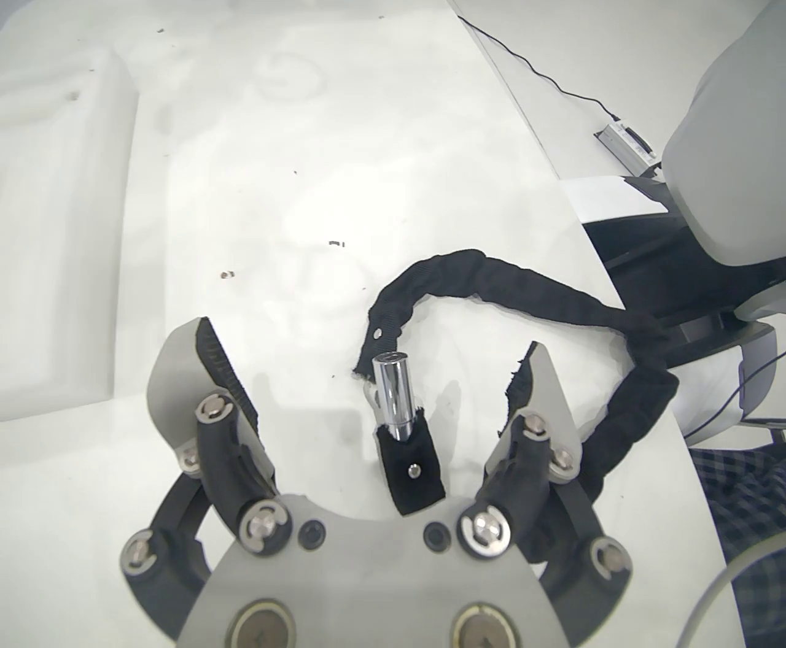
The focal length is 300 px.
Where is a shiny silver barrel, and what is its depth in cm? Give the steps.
Pixel: (391, 370)
Edge pixels: (389, 352), (401, 441)
Size in the image = sqrt((401 - 389)**2 + (441 - 352)**2) = 90 px
Physical size ~ 4.6 cm
Depth = focal length * physical size / size in the image = 300 * 4.6 / 90 = 15.3 cm
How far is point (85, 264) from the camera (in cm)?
17.3
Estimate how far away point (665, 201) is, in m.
0.616
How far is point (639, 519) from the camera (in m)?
0.168
